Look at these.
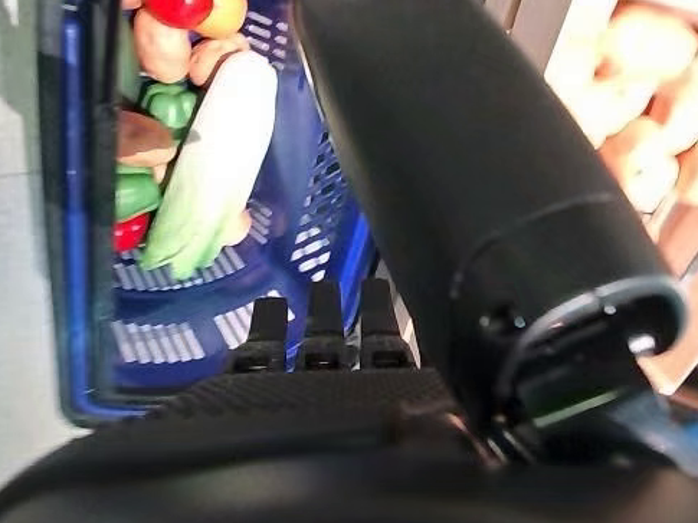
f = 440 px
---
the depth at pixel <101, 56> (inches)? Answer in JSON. {"answer_in": 9.9}
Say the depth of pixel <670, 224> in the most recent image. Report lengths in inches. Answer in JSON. {"answer_in": 20.6}
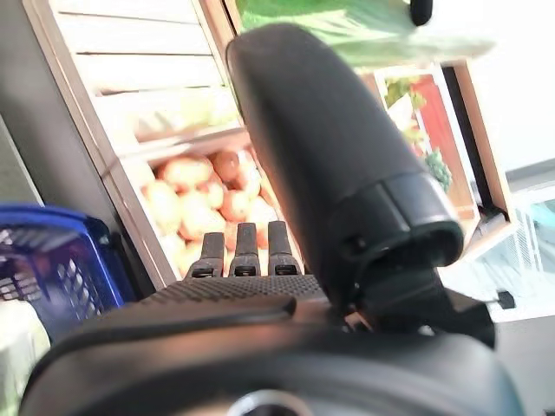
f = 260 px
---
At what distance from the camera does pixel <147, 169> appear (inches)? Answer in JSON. {"answer_in": 14.1}
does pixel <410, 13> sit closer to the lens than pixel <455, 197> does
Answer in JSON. {"answer": true}
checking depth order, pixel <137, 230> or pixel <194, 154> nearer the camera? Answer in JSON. {"answer": "pixel <137, 230>"}
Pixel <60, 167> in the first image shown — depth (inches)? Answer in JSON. {"answer_in": 10.7}
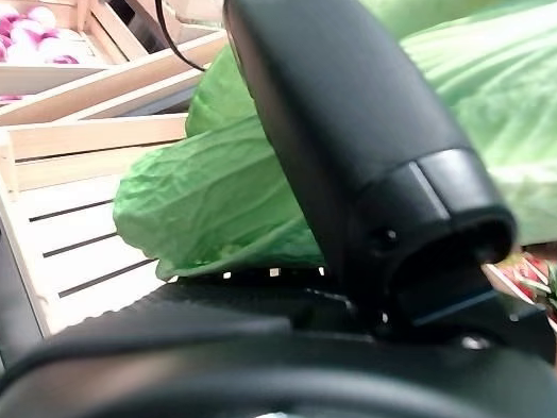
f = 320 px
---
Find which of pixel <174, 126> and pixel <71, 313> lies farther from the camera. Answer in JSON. {"answer": "pixel <174, 126>"}
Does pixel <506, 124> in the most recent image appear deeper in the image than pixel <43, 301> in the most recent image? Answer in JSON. {"answer": false}
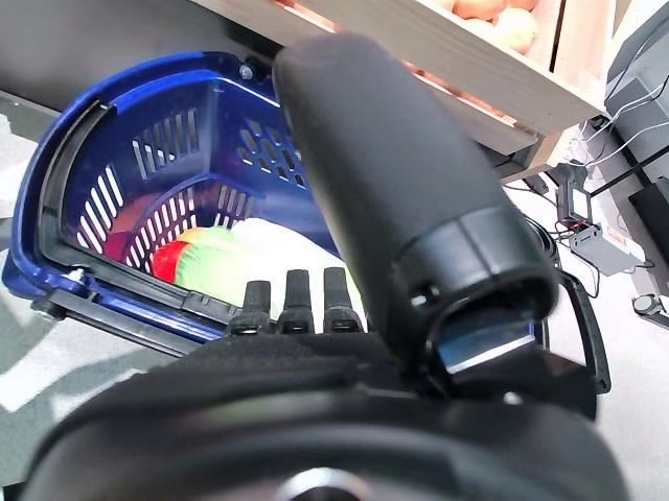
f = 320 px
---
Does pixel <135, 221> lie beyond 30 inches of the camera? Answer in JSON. {"answer": false}
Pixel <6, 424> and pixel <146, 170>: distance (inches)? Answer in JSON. {"answer_in": 14.4}
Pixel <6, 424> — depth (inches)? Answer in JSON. {"answer_in": 14.8}
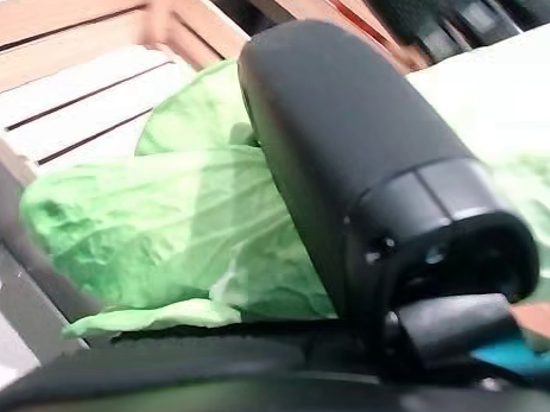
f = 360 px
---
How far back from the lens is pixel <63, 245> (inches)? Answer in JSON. {"answer_in": 3.8}
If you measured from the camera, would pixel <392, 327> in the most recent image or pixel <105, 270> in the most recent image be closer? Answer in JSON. {"answer": "pixel <392, 327> in the most recent image"}
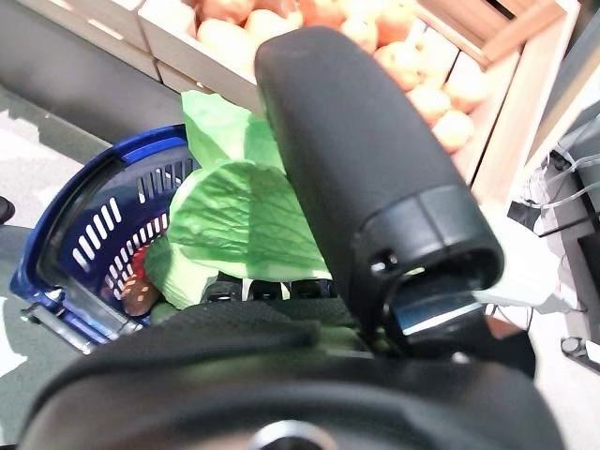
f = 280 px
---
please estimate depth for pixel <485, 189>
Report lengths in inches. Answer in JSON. {"answer_in": 14.2}
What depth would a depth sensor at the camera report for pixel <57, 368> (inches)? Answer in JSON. {"answer_in": 18.4}
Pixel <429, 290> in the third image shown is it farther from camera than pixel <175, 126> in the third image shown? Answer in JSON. {"answer": false}
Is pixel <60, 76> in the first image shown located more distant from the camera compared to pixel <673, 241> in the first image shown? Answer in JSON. {"answer": false}
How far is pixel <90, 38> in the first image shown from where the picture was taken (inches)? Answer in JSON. {"answer_in": 9.6}
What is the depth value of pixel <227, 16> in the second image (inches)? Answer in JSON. {"answer_in": 23.2}
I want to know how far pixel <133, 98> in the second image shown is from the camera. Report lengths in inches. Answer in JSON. {"answer_in": 18.4}
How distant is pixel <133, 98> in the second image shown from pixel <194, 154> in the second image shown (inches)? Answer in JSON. {"answer_in": 6.7}
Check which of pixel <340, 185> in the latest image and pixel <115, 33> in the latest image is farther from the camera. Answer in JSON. {"answer": "pixel <115, 33> in the latest image"}
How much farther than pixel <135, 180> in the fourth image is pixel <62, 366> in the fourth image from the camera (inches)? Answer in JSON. {"answer_in": 3.6}
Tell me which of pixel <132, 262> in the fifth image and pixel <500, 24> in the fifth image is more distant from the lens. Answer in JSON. {"answer": "pixel <500, 24> in the fifth image"}
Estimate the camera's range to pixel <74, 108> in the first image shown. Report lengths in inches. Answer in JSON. {"answer_in": 10.2}
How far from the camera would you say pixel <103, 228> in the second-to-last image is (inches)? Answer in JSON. {"answer_in": 3.7}
